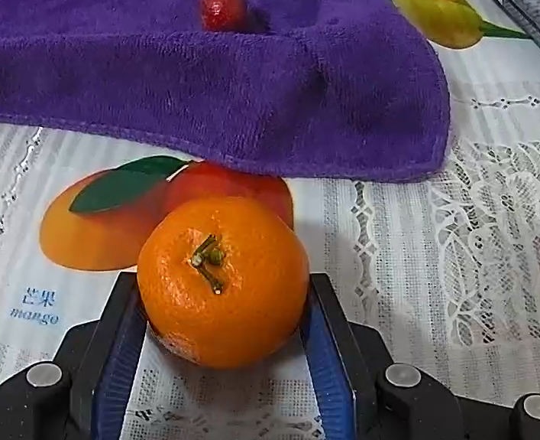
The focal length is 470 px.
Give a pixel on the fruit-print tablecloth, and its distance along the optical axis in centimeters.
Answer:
(482, 258), 13.7 centimeters

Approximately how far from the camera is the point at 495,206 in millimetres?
148

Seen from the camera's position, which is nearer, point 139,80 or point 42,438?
point 42,438

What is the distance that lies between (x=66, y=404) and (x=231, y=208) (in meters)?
0.056

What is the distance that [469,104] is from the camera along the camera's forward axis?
0.577 feet

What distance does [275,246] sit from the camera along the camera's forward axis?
0.104 metres

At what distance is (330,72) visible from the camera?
0.139 metres

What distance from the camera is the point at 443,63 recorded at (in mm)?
191

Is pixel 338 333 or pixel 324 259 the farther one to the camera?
pixel 324 259

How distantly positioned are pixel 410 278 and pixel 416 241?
13 mm

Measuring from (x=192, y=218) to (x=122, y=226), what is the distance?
0.163 ft

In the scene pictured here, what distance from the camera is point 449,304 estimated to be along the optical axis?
0.129 meters

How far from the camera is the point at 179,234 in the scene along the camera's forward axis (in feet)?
0.342

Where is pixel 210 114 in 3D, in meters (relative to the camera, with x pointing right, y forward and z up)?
(-0.019, 0.151, 0.034)

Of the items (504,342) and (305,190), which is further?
(305,190)

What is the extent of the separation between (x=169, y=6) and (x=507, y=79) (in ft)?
0.540

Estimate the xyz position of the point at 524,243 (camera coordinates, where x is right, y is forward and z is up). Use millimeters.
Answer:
(84, 139, -10)

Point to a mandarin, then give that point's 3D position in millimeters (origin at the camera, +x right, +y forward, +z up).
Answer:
[222, 281], at (-10, 98, -13)

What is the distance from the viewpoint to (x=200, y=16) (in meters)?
0.203
